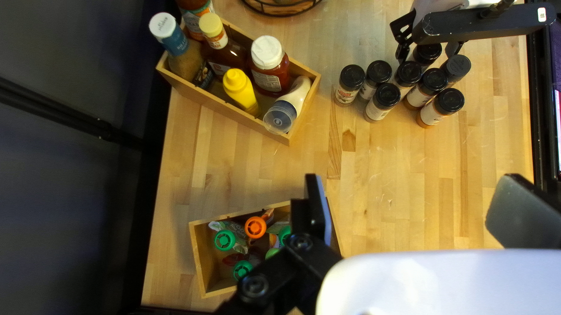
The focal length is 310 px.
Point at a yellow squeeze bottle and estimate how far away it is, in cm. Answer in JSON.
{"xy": [238, 87], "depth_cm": 52.2}
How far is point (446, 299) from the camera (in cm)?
6.9
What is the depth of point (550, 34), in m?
0.64
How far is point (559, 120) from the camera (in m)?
0.61
